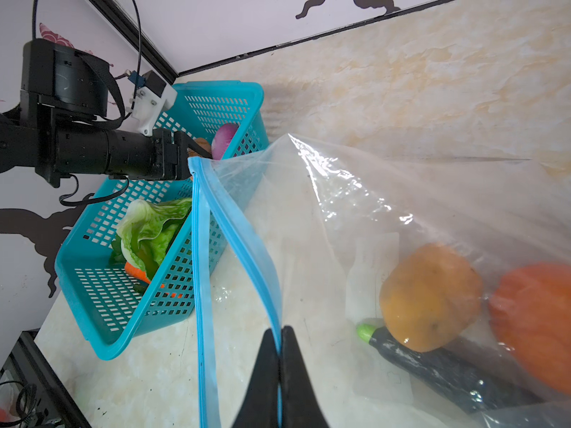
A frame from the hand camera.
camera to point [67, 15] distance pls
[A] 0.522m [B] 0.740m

A

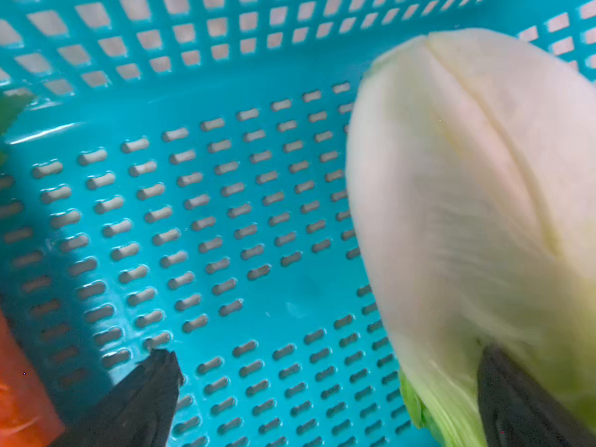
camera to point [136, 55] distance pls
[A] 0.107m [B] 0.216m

A

